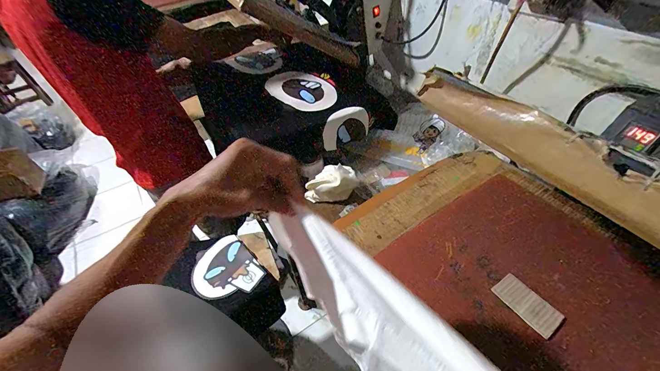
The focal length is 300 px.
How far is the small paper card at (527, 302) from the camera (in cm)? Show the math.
Endpoints: (498, 281), (556, 330)
Physical size ~ 11.0 cm
Apparent size = sqrt((556 - 498)**2 + (330 - 281)**2) = 76 px
Distance = focal length * physical size / apparent size = 300 * 11.0 / 76 = 43.4 cm
